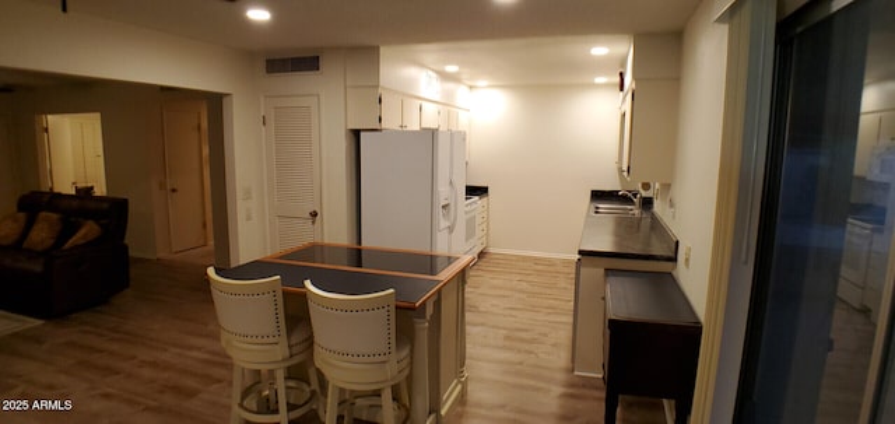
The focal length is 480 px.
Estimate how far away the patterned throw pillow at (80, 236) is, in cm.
443.0
